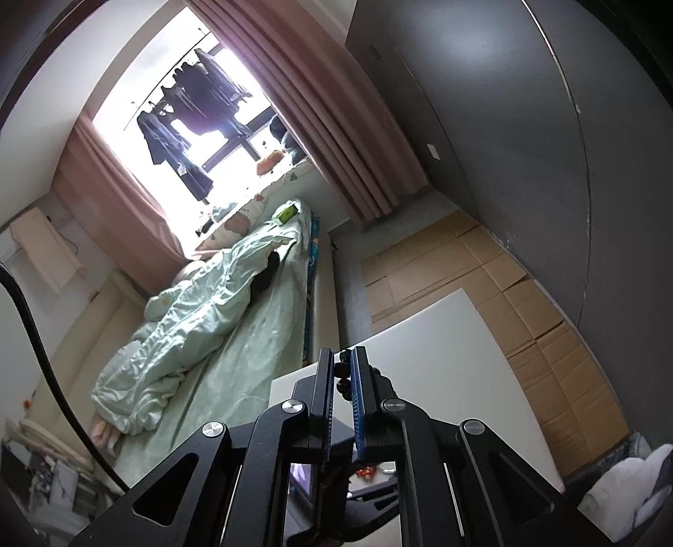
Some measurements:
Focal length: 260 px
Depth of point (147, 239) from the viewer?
About 164.7 cm from the camera.
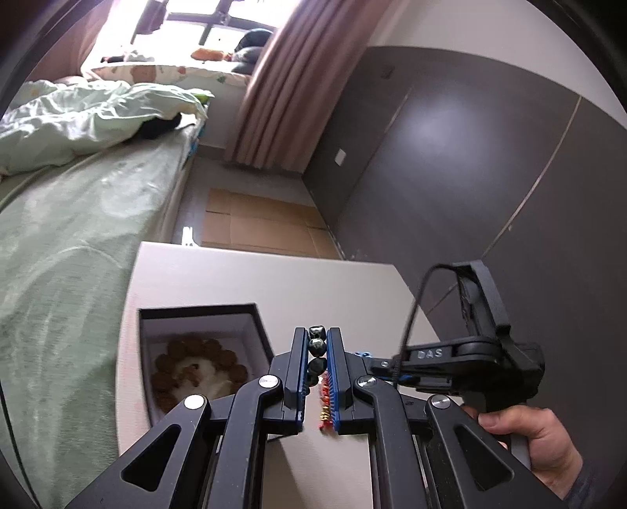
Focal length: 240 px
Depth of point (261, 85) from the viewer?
About 110.2 cm from the camera.
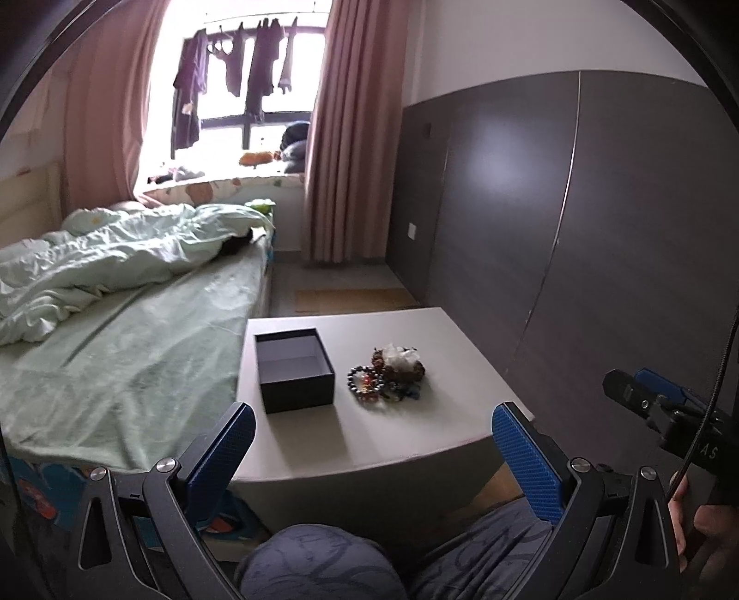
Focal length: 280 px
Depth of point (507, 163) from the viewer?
About 79.0 cm from the camera.
